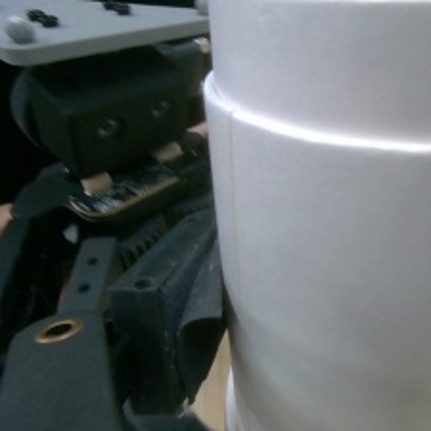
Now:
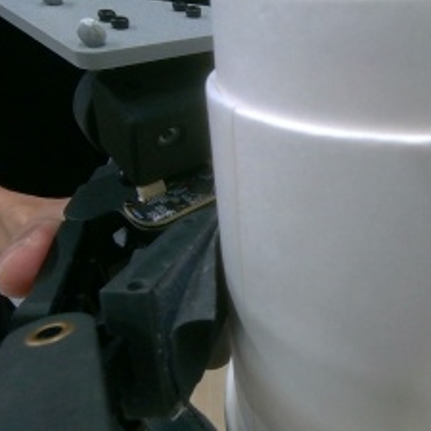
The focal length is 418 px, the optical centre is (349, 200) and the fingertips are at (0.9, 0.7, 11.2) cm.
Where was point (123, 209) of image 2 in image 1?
[70, 203]
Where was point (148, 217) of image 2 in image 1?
[96, 209]
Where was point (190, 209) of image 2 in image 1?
[137, 199]
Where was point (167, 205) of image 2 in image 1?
[114, 197]
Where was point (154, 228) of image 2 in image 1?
[103, 219]
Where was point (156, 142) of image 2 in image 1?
[96, 135]
